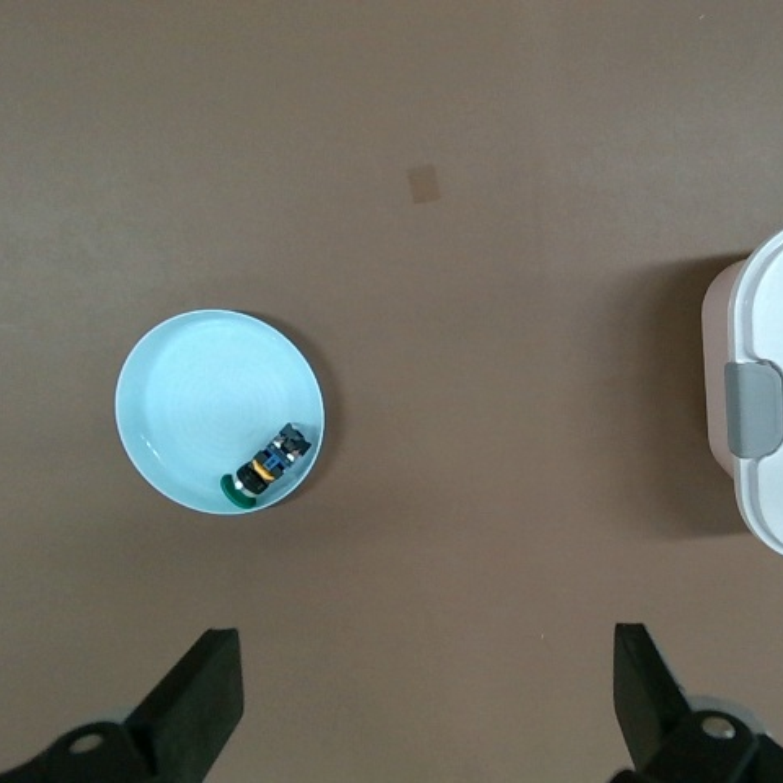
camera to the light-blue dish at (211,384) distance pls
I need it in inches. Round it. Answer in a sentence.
The light-blue dish at (211,384) appears at a camera distance of 22 inches.
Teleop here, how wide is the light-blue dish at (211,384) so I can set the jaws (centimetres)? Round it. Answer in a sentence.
The real width of the light-blue dish at (211,384) is roughly 18 centimetres.
